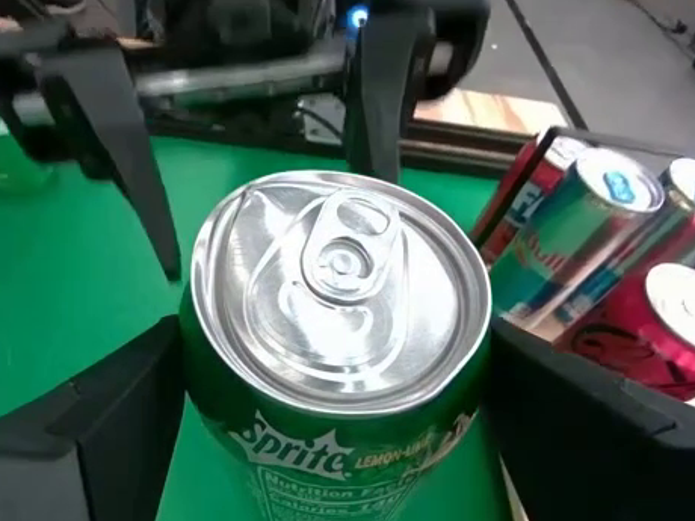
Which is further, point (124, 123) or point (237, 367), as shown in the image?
point (124, 123)

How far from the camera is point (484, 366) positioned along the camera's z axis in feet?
0.305

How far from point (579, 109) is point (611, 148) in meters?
2.391

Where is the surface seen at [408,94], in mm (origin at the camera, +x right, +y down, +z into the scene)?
(22, -62, 187)

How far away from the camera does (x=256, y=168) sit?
0.492 meters

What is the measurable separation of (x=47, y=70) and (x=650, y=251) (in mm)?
348

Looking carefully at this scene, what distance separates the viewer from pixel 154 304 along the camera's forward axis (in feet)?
1.216

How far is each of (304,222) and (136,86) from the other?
0.116 metres

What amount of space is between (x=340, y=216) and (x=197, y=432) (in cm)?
27.5

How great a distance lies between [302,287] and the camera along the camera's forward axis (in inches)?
3.46

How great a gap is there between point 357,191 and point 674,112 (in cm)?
309.5

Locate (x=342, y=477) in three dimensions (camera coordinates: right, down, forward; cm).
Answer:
(-0.1, 3.8, 8.7)

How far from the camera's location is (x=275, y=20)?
176mm

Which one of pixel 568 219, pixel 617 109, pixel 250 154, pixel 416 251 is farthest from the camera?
pixel 617 109

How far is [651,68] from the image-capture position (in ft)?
9.548

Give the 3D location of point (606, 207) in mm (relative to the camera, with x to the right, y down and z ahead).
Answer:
(143, -30, 289)

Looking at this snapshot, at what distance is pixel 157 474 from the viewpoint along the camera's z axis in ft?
0.270

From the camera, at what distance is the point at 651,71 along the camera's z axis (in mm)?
2881

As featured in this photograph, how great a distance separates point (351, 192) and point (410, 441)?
1.90 inches

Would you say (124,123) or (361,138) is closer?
(124,123)

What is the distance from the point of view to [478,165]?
0.559 meters

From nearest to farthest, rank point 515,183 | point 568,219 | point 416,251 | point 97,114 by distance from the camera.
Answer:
1. point 416,251
2. point 97,114
3. point 568,219
4. point 515,183
